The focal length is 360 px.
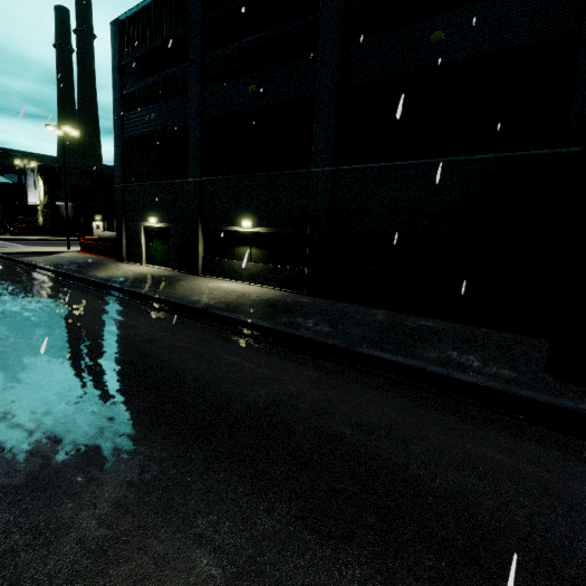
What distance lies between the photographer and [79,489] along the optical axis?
3810mm

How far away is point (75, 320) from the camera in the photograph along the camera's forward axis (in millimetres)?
10027

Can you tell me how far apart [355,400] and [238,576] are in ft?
11.8

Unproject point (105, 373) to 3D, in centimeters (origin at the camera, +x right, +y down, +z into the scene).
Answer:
(-357, 152, 670)

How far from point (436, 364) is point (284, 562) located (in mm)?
6539

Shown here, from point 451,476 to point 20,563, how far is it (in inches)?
174

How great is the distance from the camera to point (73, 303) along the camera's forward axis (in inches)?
478

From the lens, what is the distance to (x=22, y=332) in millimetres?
8817

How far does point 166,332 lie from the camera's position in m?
9.45

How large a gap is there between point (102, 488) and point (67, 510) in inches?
14.5

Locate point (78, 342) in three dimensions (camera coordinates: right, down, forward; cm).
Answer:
(-507, 116, 831)

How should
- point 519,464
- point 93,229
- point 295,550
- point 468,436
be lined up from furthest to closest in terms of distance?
point 93,229, point 468,436, point 519,464, point 295,550

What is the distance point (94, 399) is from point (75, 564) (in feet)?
10.2

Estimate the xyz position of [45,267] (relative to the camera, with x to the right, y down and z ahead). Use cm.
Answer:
(-1324, -138, 1861)

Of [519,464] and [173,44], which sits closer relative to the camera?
[519,464]

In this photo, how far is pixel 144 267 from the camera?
2189 centimetres

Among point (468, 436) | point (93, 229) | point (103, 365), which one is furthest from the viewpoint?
point (93, 229)

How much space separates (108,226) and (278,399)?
5925cm

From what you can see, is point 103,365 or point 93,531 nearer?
point 93,531

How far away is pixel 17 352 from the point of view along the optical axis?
24.6 feet

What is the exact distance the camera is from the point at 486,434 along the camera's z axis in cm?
538

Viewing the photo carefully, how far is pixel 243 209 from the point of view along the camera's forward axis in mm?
16982

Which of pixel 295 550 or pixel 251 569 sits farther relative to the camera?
pixel 295 550
